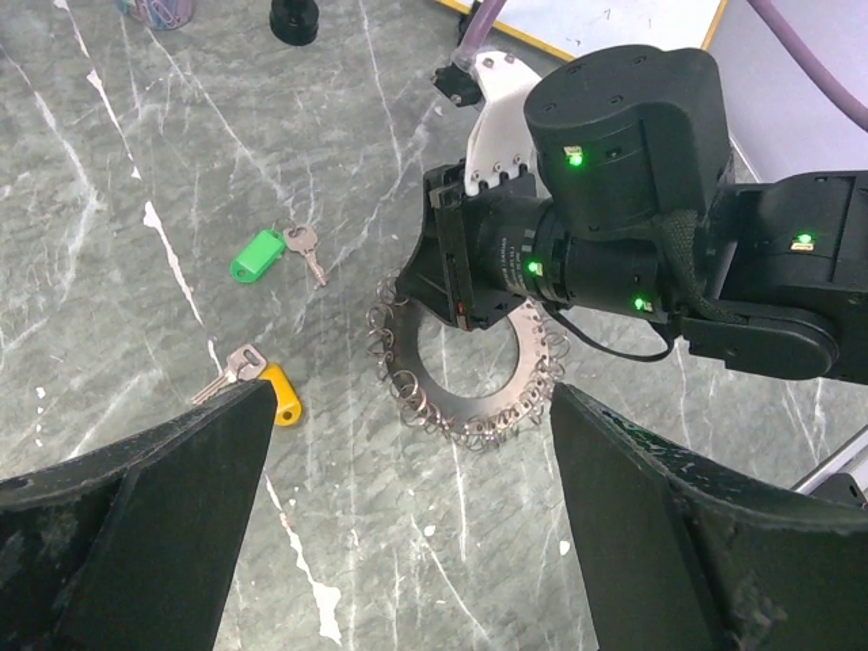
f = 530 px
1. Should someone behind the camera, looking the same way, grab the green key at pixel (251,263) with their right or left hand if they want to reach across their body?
Right.
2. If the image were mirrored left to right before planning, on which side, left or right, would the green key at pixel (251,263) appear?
Right.
